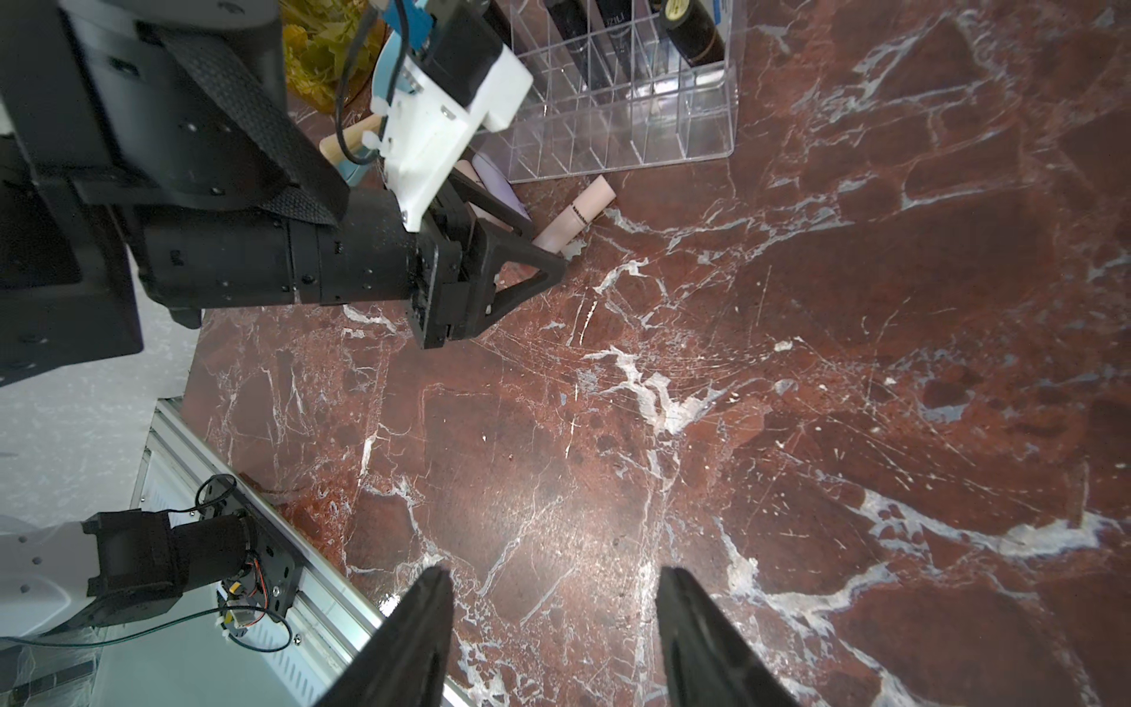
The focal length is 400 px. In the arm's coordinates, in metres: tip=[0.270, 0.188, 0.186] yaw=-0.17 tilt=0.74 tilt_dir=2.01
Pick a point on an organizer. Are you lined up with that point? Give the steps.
Organizer: at (654, 114)
Going straight down, the gripper lands at: (685, 475)
Offset right in the image ≈ -0.013 m
Offset up in the image ≈ 0.234 m
Image right, in the arm's axes = (cos(yaw), sin(yaw)) = (cos(-0.17), sin(-0.17)) = (0.986, -0.169)
Image up, in the arm's axes = (-sin(yaw), cos(yaw)) = (0.169, 0.986)
Move = offset right × image right + offset up × image up = -0.013 × (0.986, -0.169) + 0.234 × (0.169, 0.986) = (0.027, 0.233) m
New position = tip + move = (0.270, 0.188) + (0.027, 0.233) = (0.297, 0.421) m
Length of the move = √(0.027² + 0.233²) = 0.235 m
Lined up (within 0.02 m)? 0.235 ≥ 0.02, so no
